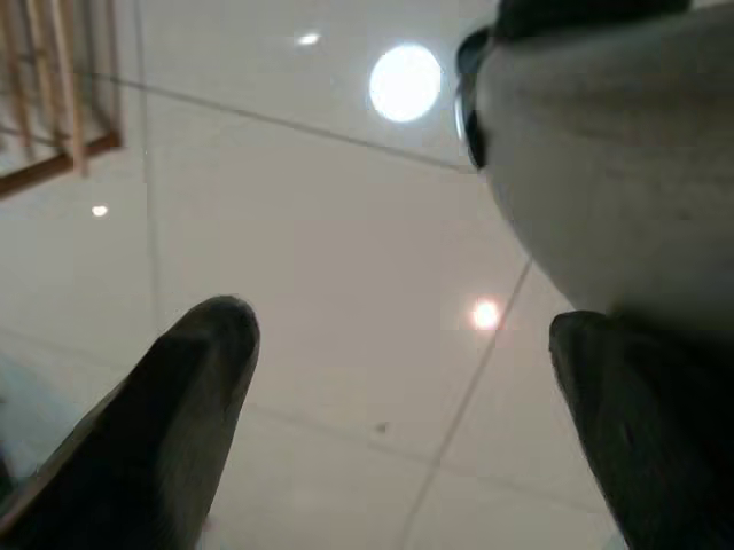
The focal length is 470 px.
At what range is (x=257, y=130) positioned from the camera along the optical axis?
62.6 centimetres

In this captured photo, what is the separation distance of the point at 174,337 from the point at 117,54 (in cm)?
64.9

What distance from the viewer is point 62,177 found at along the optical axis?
701mm

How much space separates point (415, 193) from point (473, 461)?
21.18 inches

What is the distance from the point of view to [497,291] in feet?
2.302

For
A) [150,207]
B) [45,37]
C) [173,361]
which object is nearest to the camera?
[173,361]

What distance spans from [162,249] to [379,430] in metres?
0.504

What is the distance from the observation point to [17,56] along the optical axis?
0.522m

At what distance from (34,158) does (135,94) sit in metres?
0.148

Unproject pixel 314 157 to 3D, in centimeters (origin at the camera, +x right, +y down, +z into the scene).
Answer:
(-7.7, -16.0, 64.0)

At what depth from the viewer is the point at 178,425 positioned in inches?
2.48

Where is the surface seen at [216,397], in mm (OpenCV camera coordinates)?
(-26, 21, 78)

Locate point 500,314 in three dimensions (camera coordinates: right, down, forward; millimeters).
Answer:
(200, 63, 721)

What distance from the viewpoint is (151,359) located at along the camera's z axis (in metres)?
0.072

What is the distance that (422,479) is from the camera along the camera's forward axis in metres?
0.949

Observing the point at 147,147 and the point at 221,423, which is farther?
the point at 147,147

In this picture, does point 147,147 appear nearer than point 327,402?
Yes

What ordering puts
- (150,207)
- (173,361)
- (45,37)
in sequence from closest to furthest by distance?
(173,361)
(45,37)
(150,207)

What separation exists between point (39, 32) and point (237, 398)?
0.638 meters

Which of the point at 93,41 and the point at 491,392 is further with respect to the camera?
the point at 491,392

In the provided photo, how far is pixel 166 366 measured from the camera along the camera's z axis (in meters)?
0.070

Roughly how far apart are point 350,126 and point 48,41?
1.200ft

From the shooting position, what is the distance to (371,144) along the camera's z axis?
24.49 inches
